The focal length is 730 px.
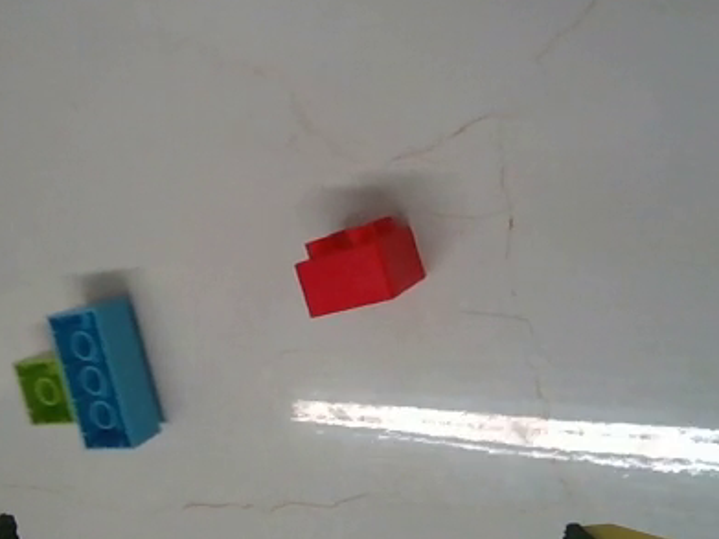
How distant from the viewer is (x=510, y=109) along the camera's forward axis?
9.22 inches

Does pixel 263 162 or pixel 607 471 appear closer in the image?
pixel 607 471

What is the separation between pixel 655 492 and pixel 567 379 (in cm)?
4.5

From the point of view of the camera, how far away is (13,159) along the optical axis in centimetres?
32.5

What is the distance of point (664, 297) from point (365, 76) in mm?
119

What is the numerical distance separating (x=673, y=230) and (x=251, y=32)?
157mm

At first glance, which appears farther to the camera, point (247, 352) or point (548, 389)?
point (247, 352)

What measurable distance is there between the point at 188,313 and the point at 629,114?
183 mm

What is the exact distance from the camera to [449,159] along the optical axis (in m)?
0.245

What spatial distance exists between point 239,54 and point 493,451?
17.1cm

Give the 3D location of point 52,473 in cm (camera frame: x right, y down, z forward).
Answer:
(-16.2, 10.8, 36.2)

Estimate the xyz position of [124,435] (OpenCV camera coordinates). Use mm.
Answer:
(-104, 73, 307)

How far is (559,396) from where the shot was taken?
0.811 ft

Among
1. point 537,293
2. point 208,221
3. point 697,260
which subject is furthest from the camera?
point 208,221

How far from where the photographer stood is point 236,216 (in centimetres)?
28.3

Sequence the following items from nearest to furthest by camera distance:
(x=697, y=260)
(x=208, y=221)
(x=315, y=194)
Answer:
1. (x=697, y=260)
2. (x=315, y=194)
3. (x=208, y=221)

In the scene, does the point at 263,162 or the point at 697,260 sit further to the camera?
the point at 263,162

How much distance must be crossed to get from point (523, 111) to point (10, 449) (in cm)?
31.5

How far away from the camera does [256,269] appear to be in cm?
28.4

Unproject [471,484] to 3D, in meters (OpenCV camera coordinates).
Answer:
(0.040, 0.079, 0.267)

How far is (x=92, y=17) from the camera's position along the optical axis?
0.950 ft

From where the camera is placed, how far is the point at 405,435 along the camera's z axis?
273 mm

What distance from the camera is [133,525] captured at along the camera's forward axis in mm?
345
